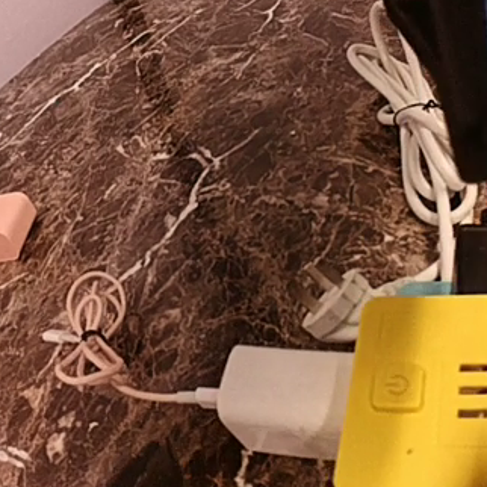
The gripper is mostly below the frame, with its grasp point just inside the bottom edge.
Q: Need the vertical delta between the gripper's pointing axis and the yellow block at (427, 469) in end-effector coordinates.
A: Down: 15 mm.
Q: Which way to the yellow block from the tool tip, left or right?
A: Right.
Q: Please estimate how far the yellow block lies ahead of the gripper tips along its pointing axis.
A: 8 mm.
